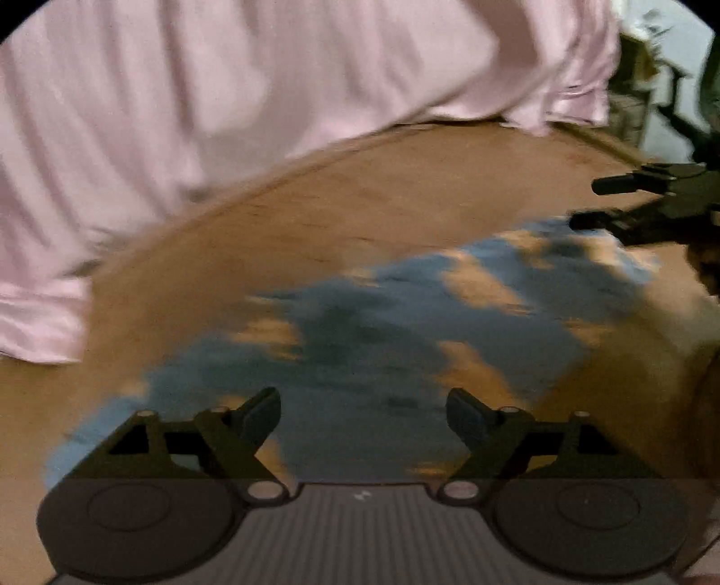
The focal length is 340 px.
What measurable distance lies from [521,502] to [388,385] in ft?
0.50

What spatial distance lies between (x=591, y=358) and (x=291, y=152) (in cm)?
50.4

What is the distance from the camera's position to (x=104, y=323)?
0.837 feet

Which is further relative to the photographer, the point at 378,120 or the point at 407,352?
the point at 378,120

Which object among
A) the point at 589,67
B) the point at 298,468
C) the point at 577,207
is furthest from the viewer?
the point at 589,67

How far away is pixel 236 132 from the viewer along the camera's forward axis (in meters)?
0.40

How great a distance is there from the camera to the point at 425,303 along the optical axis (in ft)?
0.83

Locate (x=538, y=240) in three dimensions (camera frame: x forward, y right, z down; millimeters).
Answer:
(300, 176, -66)

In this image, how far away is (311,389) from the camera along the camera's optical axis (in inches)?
7.71

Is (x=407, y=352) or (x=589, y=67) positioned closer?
(x=407, y=352)

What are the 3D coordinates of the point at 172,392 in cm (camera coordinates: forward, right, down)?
(19.4, -13.3, 6.0)

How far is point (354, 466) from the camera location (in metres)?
0.16

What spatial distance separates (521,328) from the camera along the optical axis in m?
0.24

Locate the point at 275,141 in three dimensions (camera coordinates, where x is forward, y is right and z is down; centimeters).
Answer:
(46.4, -14.3, -25.8)

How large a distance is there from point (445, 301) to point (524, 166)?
313 millimetres

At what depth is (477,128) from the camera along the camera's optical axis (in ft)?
1.82

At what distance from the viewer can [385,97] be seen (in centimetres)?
51.3

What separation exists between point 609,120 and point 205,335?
91.2cm

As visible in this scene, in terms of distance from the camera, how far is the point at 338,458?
0.16 metres

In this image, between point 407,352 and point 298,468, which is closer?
point 298,468

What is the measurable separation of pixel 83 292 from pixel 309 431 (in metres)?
0.35

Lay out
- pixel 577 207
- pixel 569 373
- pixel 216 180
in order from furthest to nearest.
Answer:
pixel 216 180
pixel 577 207
pixel 569 373

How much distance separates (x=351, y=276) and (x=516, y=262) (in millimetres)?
153
